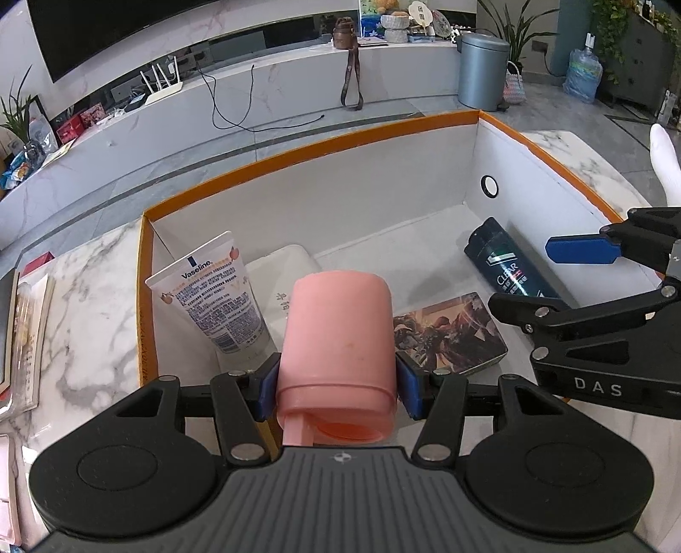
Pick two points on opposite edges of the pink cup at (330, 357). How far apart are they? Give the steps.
True span ≈ 4.6 cm
Opposite edges: (281, 359), (394, 356)
Span in pixels = √((394 − 281)² + (359 − 356)²) = 113 px
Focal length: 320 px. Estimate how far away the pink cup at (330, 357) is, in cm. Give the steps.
Depth = focal length × true span / span in pixels = 320 × 4.6 / 113 = 13.0 cm
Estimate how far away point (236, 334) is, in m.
0.212
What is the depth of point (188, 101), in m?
1.149
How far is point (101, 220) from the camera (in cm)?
110.3
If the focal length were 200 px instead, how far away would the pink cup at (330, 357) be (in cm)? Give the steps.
Depth = focal length × true span / span in pixels = 200 × 4.6 / 113 = 8.1 cm
